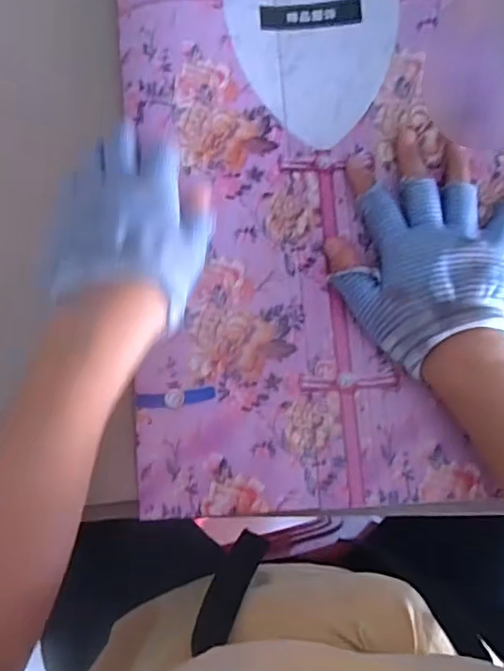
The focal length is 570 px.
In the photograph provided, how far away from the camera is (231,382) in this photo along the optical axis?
14.81 inches

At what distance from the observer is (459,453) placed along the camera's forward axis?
0.384 metres

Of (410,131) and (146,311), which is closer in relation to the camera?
(146,311)

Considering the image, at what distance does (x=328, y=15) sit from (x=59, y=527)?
396 mm

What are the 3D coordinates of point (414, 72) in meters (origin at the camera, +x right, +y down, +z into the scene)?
(0.115, -0.189, 0.417)

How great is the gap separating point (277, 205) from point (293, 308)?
7.4cm

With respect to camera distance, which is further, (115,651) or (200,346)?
(115,651)

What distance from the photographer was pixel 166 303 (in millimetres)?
308

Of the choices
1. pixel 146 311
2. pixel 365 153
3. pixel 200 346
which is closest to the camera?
pixel 146 311

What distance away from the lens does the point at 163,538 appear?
22.28 inches

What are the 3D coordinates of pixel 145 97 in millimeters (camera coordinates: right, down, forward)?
(-76, -168, 397)

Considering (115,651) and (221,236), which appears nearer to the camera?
(221,236)

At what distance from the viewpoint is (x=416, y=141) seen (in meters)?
0.409

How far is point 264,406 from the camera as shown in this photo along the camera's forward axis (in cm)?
37.7

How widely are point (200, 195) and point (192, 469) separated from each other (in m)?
0.175

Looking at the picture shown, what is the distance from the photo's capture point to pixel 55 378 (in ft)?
0.944

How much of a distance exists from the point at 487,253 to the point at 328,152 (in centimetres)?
12.9

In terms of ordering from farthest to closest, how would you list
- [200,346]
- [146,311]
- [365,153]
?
[365,153], [200,346], [146,311]

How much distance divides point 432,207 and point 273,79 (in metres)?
0.148

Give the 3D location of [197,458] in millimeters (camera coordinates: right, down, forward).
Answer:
(-36, 80, 370)

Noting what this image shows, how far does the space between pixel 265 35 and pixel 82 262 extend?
24.0 centimetres

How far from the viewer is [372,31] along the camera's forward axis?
423 mm

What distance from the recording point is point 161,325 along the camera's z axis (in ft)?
1.013
